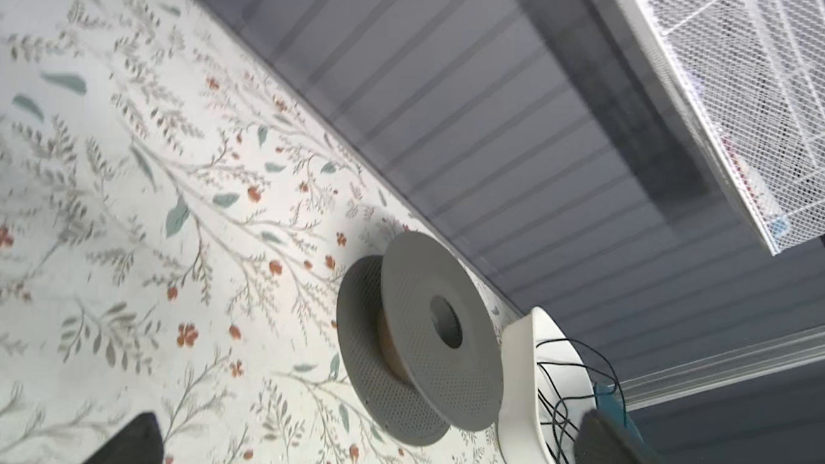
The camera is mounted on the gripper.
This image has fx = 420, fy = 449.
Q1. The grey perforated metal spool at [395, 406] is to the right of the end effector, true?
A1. yes

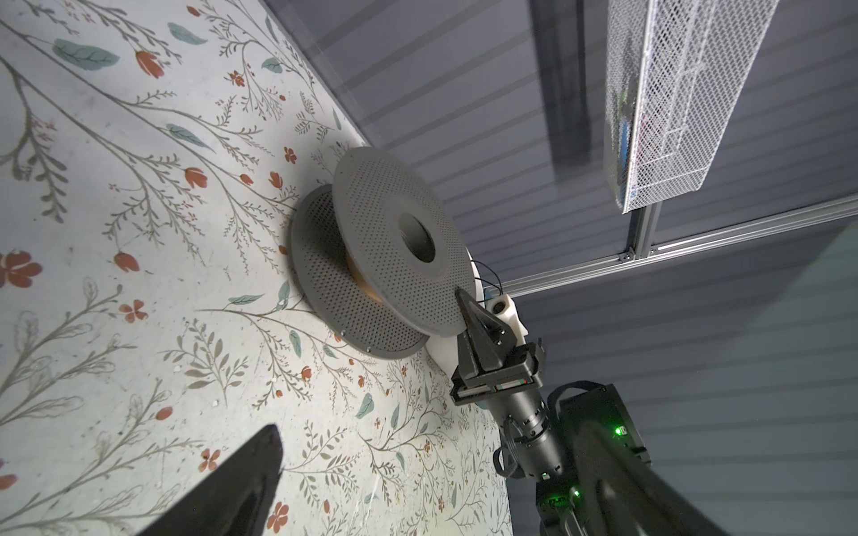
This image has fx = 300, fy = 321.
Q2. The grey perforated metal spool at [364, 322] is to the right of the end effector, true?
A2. no

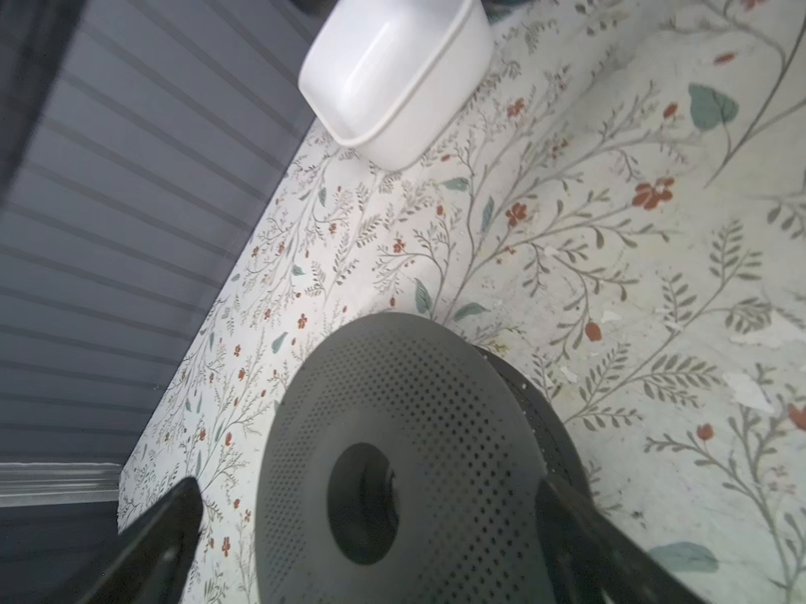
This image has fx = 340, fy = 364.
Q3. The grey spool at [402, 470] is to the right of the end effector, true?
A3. yes

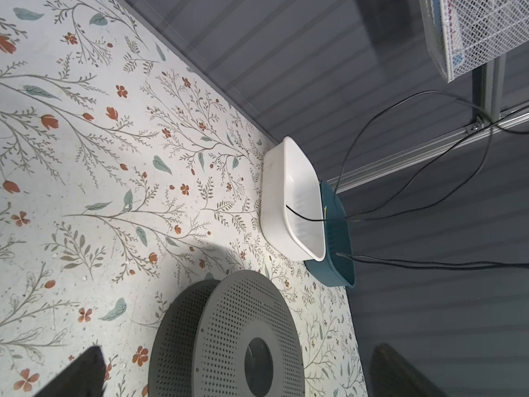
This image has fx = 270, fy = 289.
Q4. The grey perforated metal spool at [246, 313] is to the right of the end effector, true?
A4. yes

